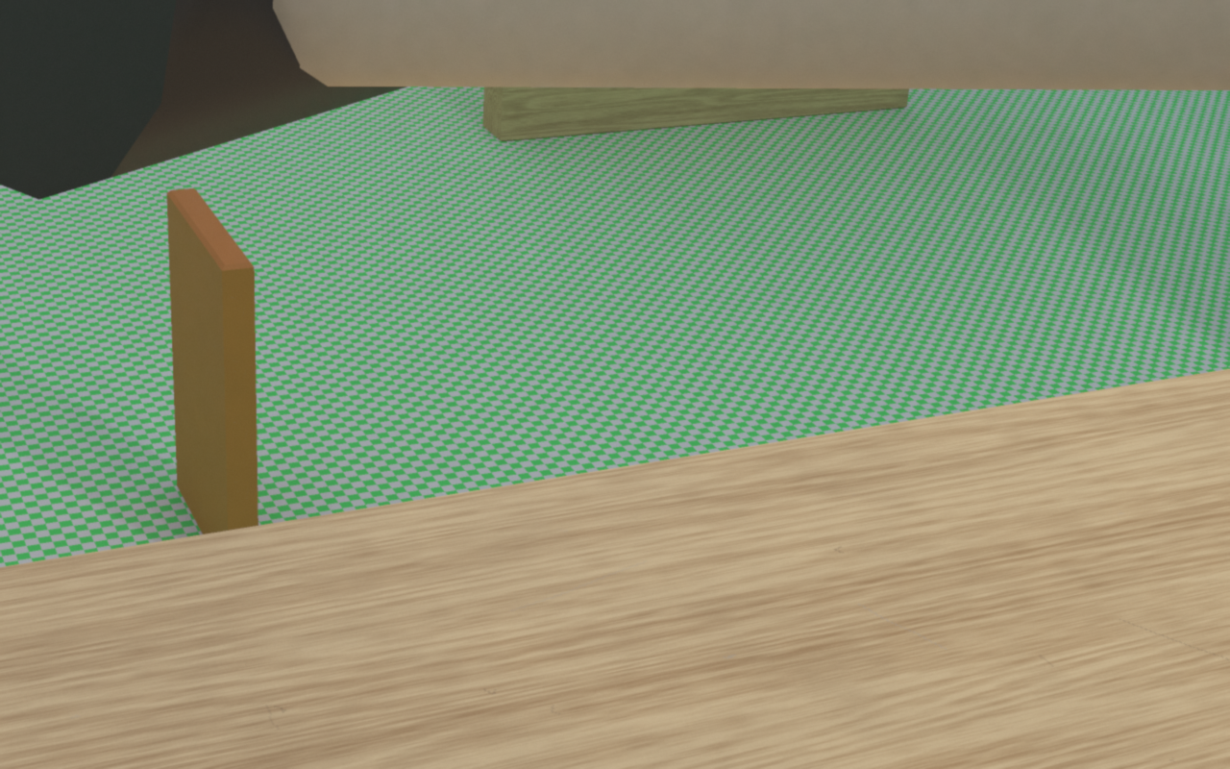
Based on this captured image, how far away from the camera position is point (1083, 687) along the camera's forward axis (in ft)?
1.796

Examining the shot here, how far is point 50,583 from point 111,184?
2582 millimetres

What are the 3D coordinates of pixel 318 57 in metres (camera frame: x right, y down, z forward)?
(-0.048, -0.053, 0.316)

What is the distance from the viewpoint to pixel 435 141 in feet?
10.914

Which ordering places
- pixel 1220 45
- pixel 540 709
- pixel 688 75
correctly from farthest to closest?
pixel 540 709 → pixel 688 75 → pixel 1220 45

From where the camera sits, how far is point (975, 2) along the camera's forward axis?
252 millimetres

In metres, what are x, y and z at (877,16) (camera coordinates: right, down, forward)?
(0.035, -0.049, 0.261)

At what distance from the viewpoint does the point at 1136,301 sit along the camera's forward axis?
113.19 inches

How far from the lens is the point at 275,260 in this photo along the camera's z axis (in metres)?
2.801

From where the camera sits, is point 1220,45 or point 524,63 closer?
point 1220,45

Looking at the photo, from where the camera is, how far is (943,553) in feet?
2.005

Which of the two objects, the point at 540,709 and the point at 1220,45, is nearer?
the point at 1220,45

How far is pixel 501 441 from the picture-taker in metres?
2.336

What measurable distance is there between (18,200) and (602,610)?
2.570 metres

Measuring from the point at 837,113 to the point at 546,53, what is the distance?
3.383 m

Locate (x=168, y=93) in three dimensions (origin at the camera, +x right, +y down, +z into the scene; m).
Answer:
(-0.068, -0.044, 0.298)

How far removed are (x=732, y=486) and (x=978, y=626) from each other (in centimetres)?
10.3

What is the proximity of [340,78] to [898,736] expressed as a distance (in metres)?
0.270

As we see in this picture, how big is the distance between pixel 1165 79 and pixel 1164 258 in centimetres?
289.9

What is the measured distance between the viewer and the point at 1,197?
2958 millimetres

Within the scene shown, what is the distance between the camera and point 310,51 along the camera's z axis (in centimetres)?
31.6

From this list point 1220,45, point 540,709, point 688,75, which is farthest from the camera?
point 540,709
